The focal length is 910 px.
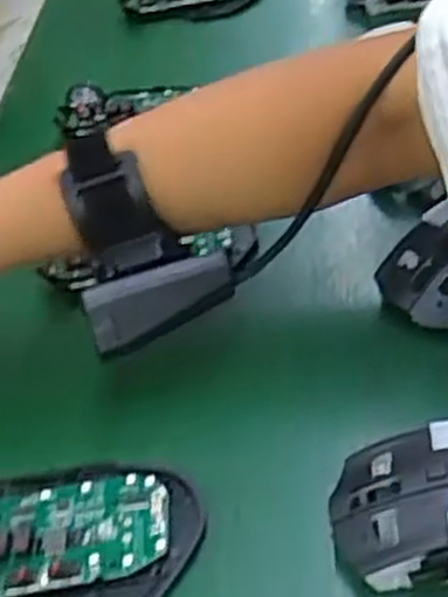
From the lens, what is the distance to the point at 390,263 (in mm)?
445

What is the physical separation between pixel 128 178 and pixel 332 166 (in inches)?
3.52

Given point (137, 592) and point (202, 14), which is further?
point (202, 14)

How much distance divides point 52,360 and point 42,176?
12.1cm

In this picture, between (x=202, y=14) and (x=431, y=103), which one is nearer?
(x=431, y=103)

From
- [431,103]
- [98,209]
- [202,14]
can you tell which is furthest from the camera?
[202,14]

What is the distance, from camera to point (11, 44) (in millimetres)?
720

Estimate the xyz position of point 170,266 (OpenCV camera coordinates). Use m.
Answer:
(-0.024, -0.014, 0.409)

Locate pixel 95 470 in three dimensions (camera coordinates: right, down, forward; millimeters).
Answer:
(-55, 73, 406)

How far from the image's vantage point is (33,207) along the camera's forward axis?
0.401 metres

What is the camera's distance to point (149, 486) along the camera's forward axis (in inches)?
15.31

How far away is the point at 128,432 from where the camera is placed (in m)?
0.469

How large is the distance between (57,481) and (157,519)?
5.5 cm

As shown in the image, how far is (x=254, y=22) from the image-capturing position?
722mm

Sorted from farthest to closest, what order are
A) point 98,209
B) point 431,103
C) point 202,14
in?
point 202,14, point 98,209, point 431,103

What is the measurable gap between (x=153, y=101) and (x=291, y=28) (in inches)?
6.63

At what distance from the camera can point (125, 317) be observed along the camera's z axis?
40.6 cm

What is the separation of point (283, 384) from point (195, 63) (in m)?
0.354

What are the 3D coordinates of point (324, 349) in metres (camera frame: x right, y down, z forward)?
(0.053, 0.027, 0.479)

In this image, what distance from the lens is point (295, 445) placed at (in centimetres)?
44.6

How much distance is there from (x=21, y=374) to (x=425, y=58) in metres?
0.267

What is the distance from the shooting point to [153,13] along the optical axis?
72.7cm
